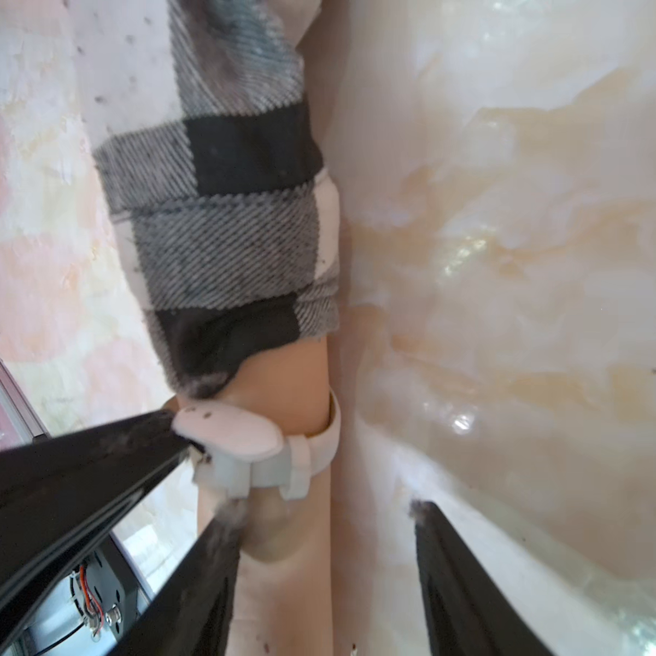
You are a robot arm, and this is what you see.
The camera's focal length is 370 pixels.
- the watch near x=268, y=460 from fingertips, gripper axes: left: 0.012m, up: 0.024m and back: 0.000m
